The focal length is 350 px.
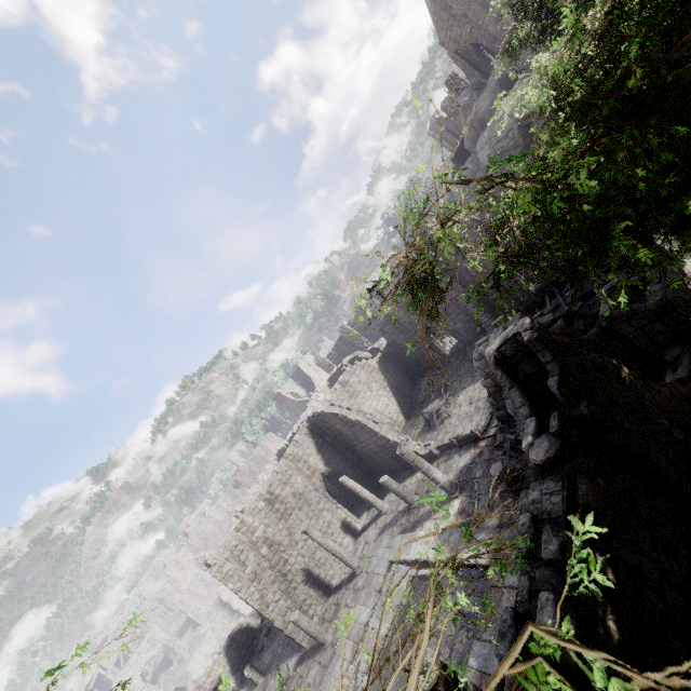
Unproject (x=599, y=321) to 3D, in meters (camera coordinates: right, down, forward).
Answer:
(11.02, -1.05, 14.97)

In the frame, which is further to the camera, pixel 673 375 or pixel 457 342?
pixel 457 342

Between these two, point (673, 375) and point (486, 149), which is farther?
point (486, 149)

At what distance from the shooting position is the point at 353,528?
22672mm

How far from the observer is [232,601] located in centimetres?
5250

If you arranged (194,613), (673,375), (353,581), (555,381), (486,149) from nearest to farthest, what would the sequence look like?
(555,381)
(673,375)
(353,581)
(486,149)
(194,613)

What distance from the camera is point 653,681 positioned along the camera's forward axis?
74 centimetres

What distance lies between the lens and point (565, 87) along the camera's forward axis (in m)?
5.37

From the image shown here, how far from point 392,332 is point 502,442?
14.9m

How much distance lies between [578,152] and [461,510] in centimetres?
1473

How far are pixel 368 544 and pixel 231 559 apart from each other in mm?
7713

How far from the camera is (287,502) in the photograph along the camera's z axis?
71.9ft

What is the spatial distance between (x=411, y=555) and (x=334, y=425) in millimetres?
9762

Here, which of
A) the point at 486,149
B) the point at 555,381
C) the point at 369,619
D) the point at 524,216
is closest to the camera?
the point at 524,216

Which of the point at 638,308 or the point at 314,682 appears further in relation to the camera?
the point at 314,682

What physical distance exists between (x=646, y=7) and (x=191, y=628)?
2955 inches

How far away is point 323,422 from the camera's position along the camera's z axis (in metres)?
23.8

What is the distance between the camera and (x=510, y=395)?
7.18m

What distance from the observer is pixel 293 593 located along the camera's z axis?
19688mm

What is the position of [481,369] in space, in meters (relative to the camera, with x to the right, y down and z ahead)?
(5.40, 0.97, 13.77)

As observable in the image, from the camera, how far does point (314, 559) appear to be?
68.5 feet

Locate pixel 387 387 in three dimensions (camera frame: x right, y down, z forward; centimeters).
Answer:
(352, 352, 2925)

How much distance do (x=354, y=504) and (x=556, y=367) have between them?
23.7 metres
